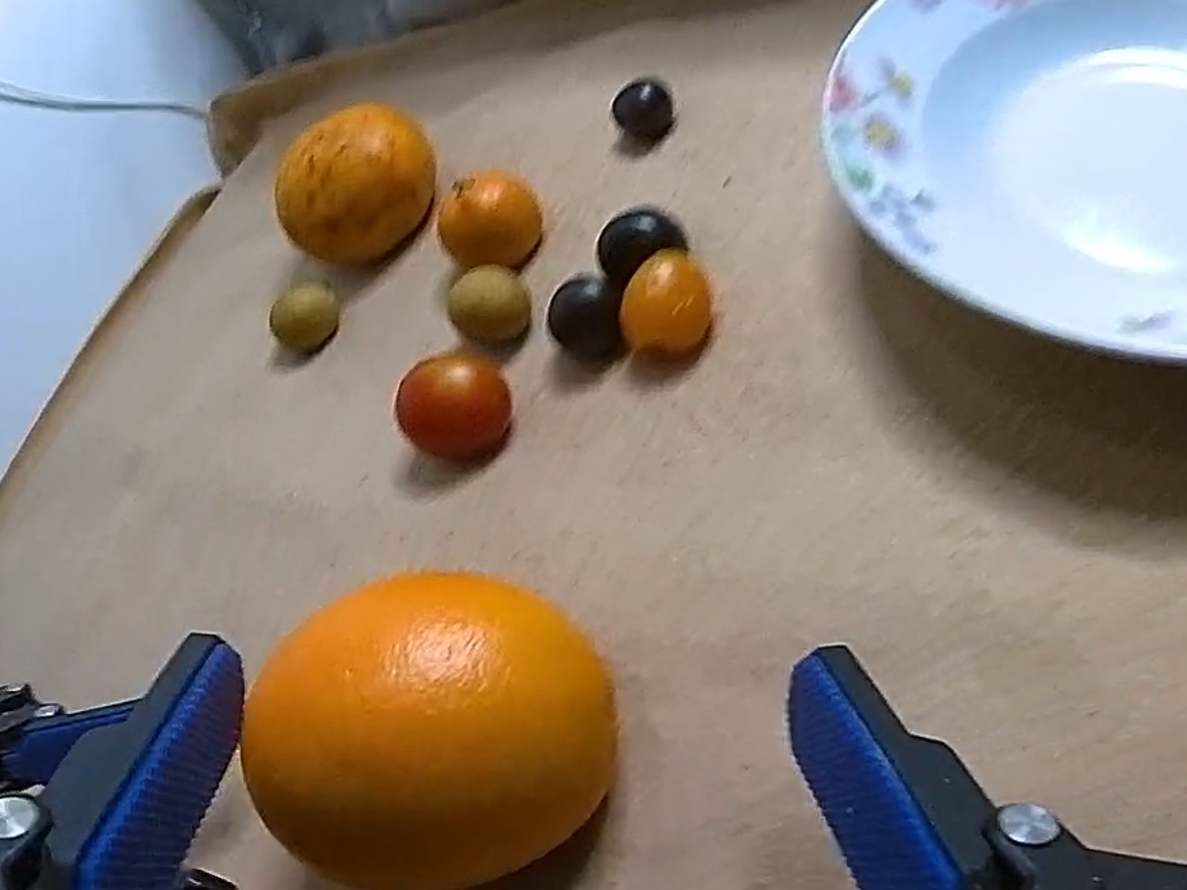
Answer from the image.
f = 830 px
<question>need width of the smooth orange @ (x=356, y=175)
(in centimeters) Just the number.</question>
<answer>7.0</answer>
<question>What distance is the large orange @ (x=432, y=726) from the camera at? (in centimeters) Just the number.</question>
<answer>13.1</answer>
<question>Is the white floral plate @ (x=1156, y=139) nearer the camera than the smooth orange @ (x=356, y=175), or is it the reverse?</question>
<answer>white floral plate</answer>
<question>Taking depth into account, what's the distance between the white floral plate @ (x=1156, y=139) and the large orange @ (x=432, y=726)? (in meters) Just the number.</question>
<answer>0.225</answer>
